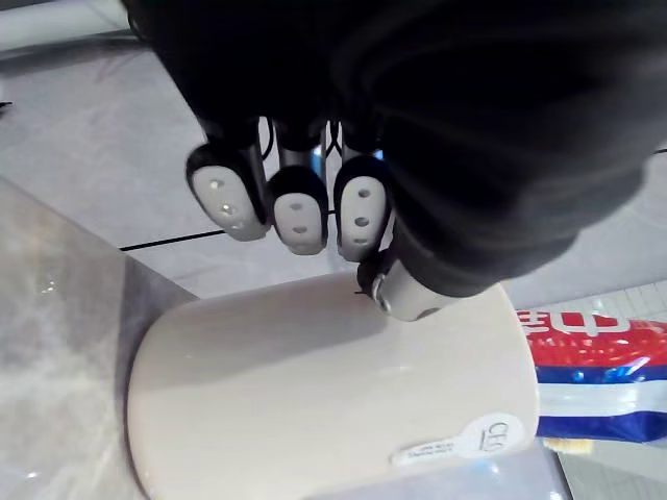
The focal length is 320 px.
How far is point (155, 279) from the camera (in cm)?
14.4
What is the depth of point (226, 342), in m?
0.123
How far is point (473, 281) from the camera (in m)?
0.087
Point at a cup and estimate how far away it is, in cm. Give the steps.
Position in the image: (322, 396)
Edge pixels: (126, 425), (528, 344)
Span in pixels = √((528 − 126)² + (425 − 344)²) = 410 px
True span ≈ 14.8 cm
Depth = focal length × true span / span in pixels = 320 × 14.8 / 410 = 11.6 cm
